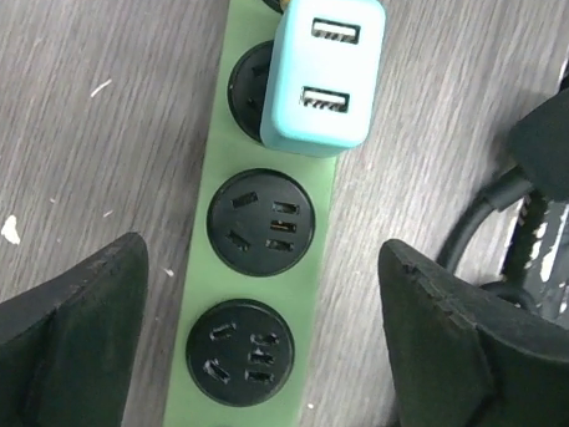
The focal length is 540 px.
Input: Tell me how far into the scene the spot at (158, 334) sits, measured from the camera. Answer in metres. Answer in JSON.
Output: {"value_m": 0.212}
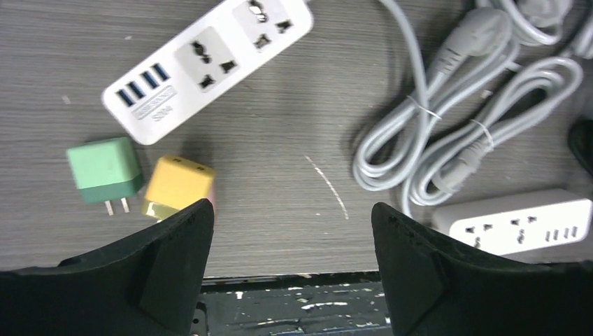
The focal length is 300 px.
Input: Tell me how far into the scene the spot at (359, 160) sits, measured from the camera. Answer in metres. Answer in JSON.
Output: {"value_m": 0.258}
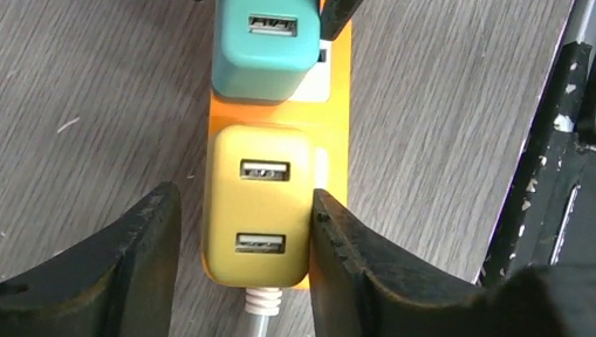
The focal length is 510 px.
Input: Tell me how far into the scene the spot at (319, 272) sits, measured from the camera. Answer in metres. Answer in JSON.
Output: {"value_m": 0.118}
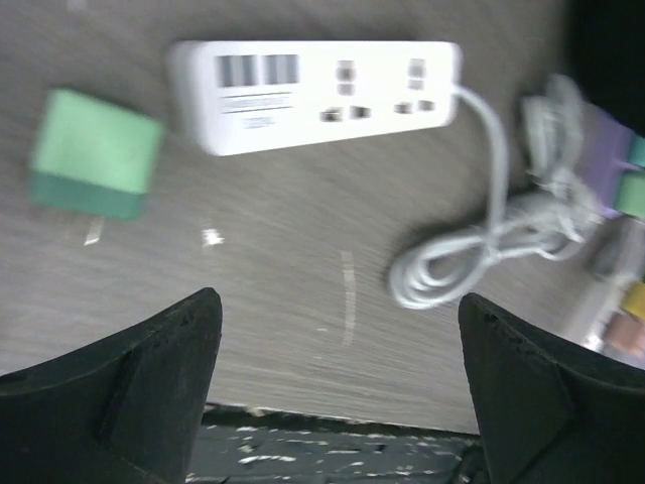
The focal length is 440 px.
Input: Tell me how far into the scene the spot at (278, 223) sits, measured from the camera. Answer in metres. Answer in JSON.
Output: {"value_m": 0.265}
